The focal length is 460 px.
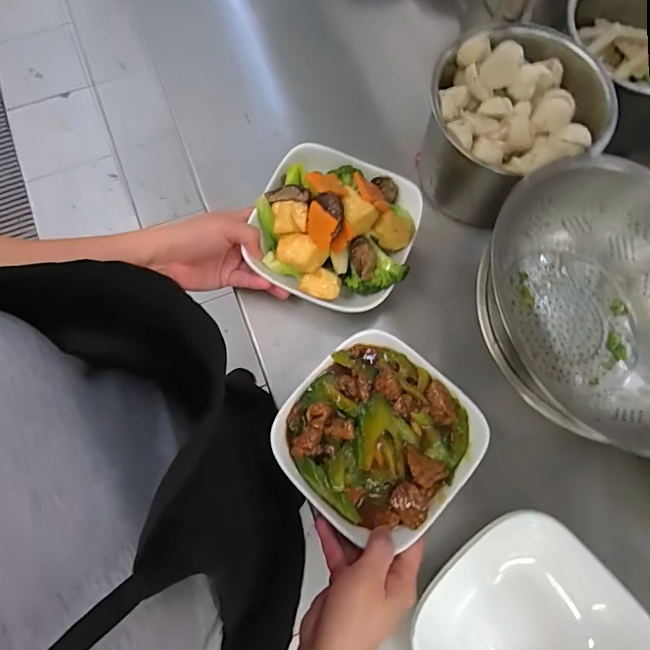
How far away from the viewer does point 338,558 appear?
360 millimetres

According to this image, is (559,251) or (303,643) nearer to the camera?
(303,643)

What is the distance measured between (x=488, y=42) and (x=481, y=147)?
105mm

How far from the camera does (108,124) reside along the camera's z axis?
5.064 ft

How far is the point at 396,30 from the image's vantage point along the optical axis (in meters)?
1.274

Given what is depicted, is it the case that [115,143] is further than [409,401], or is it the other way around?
[115,143]

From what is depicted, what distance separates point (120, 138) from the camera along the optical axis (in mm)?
1563

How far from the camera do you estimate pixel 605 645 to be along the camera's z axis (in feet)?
1.046

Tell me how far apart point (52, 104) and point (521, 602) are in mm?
1854

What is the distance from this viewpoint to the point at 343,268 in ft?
1.366

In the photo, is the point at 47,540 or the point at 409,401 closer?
the point at 47,540

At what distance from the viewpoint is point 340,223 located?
0.386m

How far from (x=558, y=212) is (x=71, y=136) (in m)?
1.670

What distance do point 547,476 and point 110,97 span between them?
66.64 inches

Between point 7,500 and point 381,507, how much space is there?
0.277 metres

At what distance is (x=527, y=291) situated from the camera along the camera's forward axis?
1.341 feet

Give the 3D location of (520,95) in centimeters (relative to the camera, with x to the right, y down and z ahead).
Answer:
(18.3, -21.4, 42.5)

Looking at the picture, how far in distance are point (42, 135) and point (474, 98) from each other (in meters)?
1.628

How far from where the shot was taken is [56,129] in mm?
1546

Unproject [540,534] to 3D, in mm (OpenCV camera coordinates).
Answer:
(160, 156, 338)

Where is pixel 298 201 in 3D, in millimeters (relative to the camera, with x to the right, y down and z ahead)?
(-23, -108, 399)

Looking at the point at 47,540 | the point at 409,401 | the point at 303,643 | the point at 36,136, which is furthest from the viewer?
the point at 36,136

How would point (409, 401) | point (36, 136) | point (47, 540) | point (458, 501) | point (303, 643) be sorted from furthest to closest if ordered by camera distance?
1. point (36, 136)
2. point (458, 501)
3. point (409, 401)
4. point (303, 643)
5. point (47, 540)
